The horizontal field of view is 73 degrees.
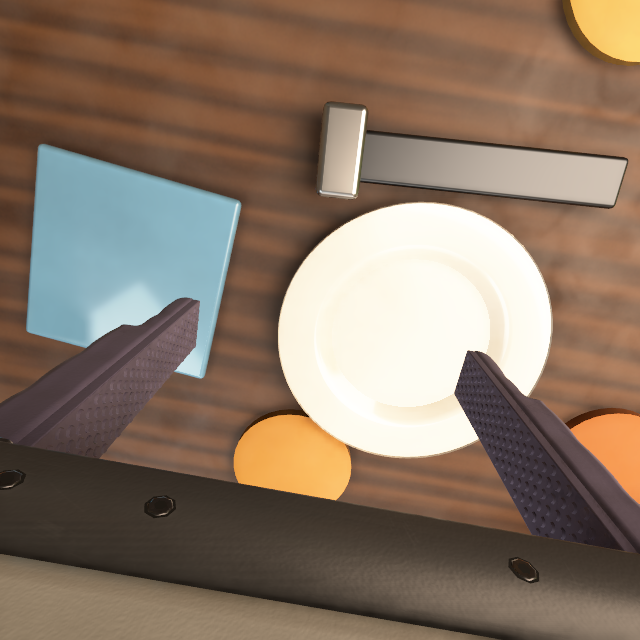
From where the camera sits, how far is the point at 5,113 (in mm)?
266

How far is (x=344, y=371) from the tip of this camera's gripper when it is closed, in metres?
0.10

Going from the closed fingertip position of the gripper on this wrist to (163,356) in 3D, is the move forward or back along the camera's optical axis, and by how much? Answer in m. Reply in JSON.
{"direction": "back", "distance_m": 0.045}

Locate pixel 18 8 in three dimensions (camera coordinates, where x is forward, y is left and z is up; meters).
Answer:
(0.248, 0.174, 0.180)

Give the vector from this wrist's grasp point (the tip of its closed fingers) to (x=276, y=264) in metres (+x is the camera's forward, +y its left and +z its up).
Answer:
(0.080, 0.034, 0.051)

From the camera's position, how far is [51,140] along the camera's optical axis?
270 millimetres

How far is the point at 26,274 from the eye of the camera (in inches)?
11.70

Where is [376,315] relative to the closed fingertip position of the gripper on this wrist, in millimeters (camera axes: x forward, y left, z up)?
(83, -33, 17)

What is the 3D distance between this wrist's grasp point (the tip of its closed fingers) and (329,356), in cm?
9.1

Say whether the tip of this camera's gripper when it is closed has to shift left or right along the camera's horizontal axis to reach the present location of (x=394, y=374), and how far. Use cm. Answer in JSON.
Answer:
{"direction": "right", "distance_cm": 4.8}

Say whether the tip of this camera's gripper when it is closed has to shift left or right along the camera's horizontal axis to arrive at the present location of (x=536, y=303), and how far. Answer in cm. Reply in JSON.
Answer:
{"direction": "right", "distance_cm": 13.3}

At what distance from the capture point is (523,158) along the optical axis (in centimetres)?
25.5

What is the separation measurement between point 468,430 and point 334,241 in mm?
164

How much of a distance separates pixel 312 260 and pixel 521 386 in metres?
0.17

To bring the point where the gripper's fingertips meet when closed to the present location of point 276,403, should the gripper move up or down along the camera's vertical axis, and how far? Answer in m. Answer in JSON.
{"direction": "down", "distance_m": 0.049}

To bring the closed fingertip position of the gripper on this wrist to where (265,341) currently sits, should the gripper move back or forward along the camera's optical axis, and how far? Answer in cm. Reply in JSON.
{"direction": "forward", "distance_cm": 9.8}

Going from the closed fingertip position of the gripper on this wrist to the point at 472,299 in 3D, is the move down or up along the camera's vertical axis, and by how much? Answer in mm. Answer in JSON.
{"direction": "up", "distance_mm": 27}

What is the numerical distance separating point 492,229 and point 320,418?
169 mm

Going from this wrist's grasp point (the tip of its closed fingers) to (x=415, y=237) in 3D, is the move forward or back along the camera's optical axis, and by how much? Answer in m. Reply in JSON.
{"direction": "forward", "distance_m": 0.058}

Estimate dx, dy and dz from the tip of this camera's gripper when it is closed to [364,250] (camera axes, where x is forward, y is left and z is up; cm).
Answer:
(6.2, -2.3, 5.7)
